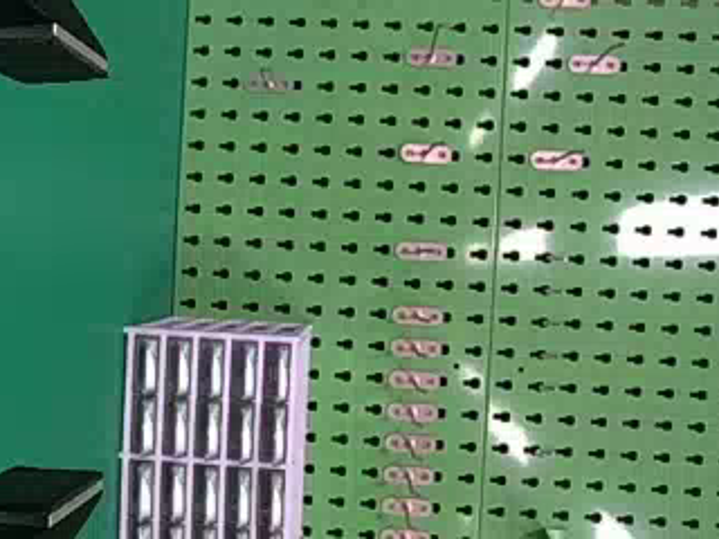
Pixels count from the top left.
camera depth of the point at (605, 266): 0.747 m
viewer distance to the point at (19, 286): 0.419 m
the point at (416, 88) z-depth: 0.781 m
